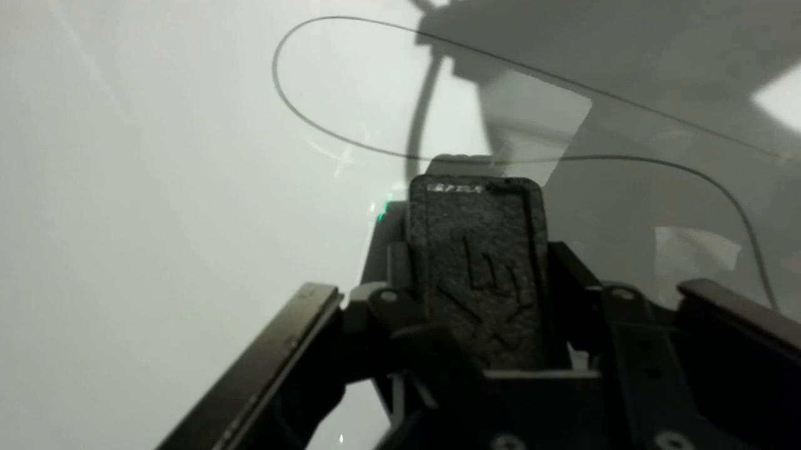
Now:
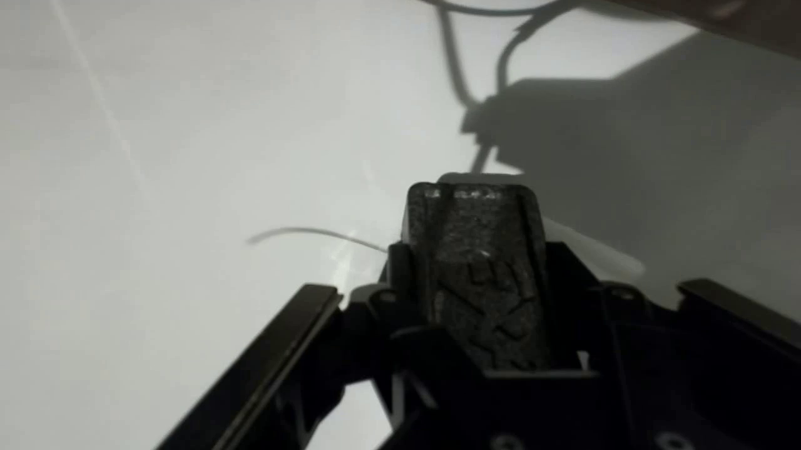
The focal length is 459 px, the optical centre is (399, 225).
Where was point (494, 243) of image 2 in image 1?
moved
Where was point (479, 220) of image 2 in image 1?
moved
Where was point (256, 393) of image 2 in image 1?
on the gripper
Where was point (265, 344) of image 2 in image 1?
on the gripper
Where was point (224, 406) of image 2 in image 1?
on the gripper
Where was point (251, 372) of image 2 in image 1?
on the gripper
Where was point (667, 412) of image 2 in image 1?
on the gripper
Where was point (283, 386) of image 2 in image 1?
on the gripper
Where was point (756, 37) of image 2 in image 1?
out of view
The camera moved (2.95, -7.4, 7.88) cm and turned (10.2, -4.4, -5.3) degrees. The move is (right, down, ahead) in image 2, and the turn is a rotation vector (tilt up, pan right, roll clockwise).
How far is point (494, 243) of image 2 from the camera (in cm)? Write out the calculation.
In image 1: it moved, so can't triangulate
Depth: about 15.6 cm
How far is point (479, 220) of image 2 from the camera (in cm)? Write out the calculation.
In image 1: it moved, so can't triangulate
Depth: about 16.1 cm
